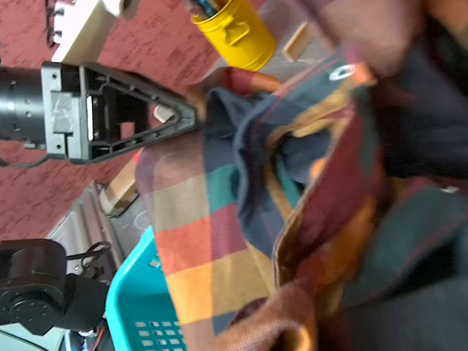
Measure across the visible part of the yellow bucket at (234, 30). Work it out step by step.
Physical size ≈ 8.7 cm
Edge pixels: (214, 47), (256, 12)
Size in pixels = √((256 − 214)² + (47 − 12)²) = 55 px
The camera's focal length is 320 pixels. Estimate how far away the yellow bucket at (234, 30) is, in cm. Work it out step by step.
Distance from the camera = focal length × physical size ÷ size in pixels = 320 × 8.7 ÷ 55 = 50.6 cm
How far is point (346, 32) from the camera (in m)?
0.175
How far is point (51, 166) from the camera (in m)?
0.627
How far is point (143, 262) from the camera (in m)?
0.316
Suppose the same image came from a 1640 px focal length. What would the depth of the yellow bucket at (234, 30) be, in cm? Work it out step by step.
Distance from the camera = focal length × physical size ÷ size in pixels = 1640 × 8.7 ÷ 55 = 259.4 cm
